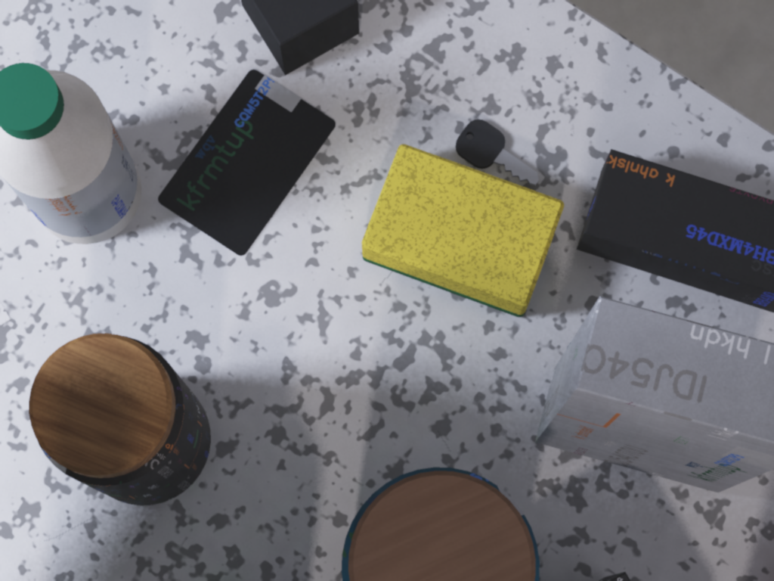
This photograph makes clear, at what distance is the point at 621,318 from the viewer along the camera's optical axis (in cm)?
62.9

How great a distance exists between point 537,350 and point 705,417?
19.3cm

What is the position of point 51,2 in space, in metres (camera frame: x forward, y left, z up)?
(0.845, 0.176, 0.150)

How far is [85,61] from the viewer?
2.752 feet

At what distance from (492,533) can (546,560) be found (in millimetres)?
145

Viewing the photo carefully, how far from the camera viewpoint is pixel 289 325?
0.81 metres

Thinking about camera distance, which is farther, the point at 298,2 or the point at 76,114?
the point at 298,2

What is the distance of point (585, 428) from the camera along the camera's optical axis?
28.00 inches

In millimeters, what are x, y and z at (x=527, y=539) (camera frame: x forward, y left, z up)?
(650, -57, -100)

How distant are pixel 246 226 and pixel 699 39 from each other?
104.7 cm

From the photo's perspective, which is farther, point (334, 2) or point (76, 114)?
point (334, 2)

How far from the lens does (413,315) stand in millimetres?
811

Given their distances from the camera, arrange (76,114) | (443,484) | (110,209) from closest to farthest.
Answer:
(443,484), (76,114), (110,209)

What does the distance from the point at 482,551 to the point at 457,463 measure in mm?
149

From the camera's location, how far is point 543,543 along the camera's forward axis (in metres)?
0.79

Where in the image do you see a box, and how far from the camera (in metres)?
[664, 397], 0.623 metres

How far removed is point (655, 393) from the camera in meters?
0.62

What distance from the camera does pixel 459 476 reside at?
0.66 meters

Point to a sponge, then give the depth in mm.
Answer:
[461,230], 787 mm
